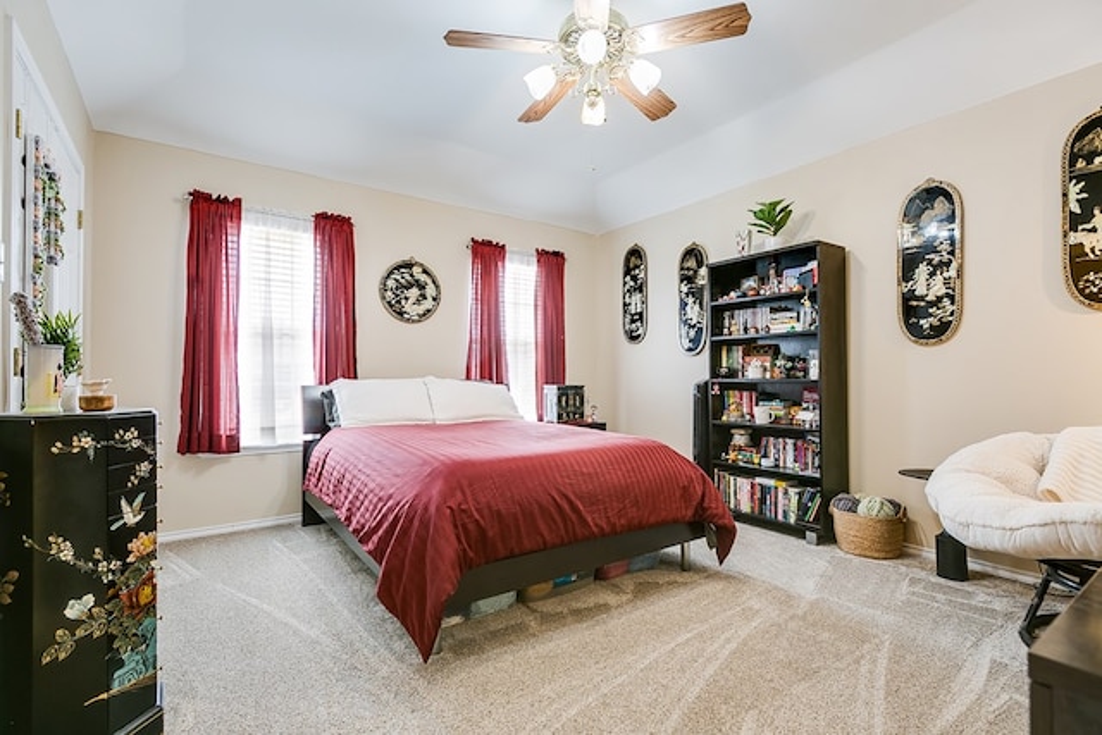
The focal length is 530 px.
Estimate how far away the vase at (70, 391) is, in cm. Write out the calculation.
Edges: (72, 374), (69, 413)
Real size ~ 12.0 cm
Size in pixels = sqrt((72 - 69)**2 + (413 - 374)**2) = 39 px
Depth = focal length * real size / size in pixels = 530 * 12.0 / 39 = 163.1 cm
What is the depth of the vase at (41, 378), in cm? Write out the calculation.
Edges: (44, 343), (43, 413)
Real size ~ 20.1 cm
Size in pixels = sqrt((44 - 43)**2 + (413 - 343)**2) = 70 px
Depth = focal length * real size / size in pixels = 530 * 20.1 / 70 = 152.2 cm
